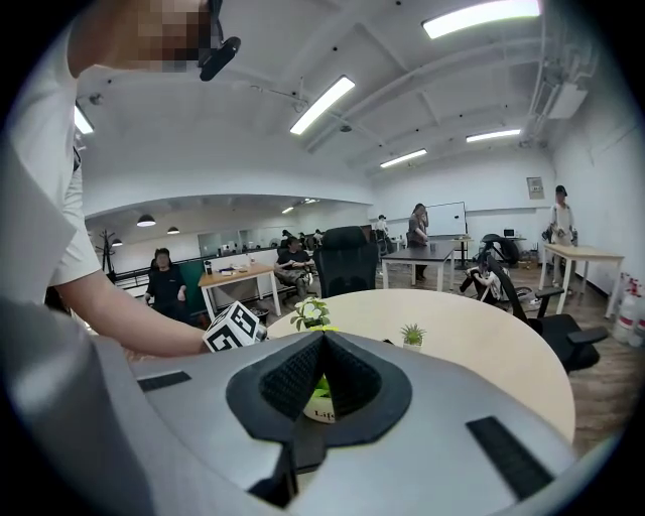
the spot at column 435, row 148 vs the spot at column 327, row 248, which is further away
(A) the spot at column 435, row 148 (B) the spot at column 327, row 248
(A)
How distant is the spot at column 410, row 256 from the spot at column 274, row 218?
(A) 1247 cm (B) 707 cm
(B)
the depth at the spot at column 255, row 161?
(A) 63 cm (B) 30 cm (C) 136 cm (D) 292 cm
(D)
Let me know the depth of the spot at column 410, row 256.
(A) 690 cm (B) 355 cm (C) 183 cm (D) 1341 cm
(C)
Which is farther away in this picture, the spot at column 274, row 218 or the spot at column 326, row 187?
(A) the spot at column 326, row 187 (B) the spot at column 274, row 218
(B)
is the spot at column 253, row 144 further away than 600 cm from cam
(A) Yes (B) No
(B)
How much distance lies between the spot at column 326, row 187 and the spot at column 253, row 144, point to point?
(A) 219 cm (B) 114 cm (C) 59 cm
(A)
